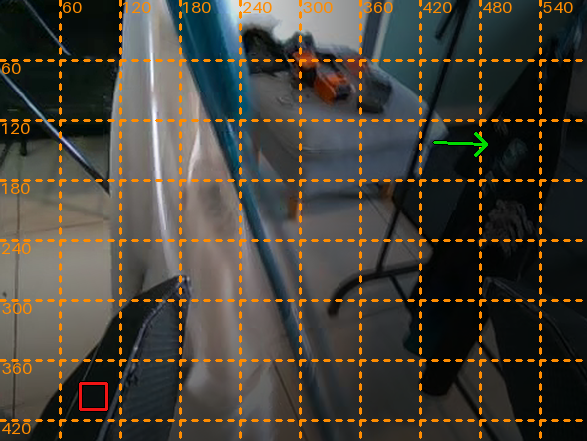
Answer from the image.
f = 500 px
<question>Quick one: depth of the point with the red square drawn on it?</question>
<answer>6.9 cm</answer>
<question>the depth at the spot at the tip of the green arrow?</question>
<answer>78.7 cm</answer>
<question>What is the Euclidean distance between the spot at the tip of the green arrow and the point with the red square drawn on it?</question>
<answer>80.7 cm</answer>
